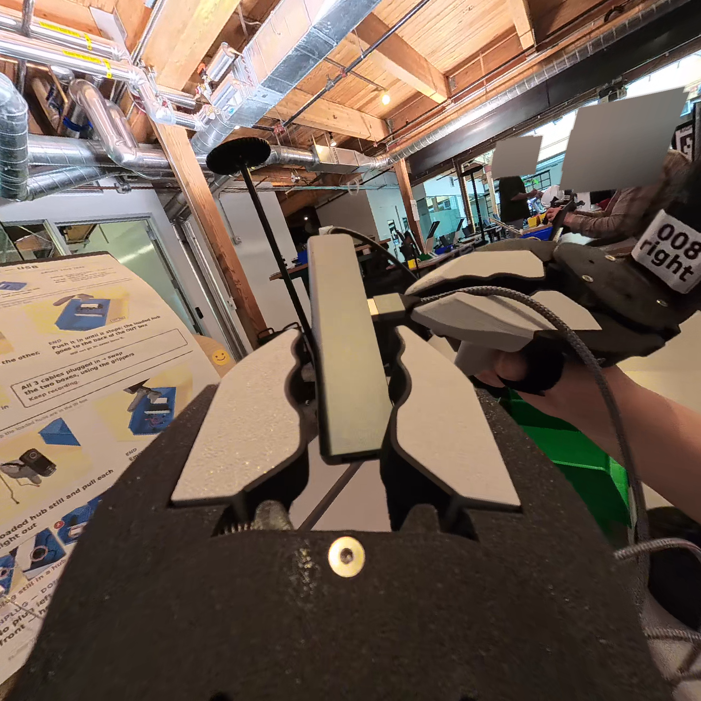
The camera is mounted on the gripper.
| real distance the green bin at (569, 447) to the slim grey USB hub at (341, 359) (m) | 0.50 |
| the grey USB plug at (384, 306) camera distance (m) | 0.15 |
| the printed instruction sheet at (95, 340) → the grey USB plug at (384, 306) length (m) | 0.39 |
